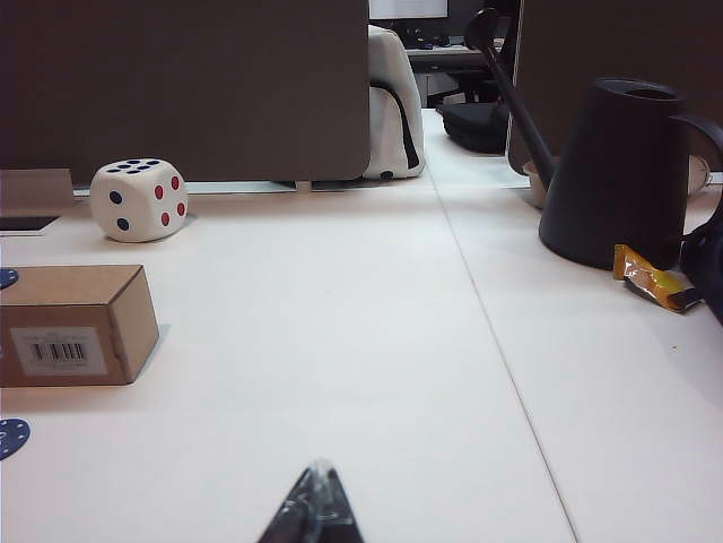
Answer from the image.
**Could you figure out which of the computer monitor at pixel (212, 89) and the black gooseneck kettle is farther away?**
The computer monitor.

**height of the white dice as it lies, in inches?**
3.2 inches.

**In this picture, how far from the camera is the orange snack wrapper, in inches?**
18.7 inches.

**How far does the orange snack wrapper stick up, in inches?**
0.8 inches.

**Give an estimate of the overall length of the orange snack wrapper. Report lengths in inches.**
3.3 inches.

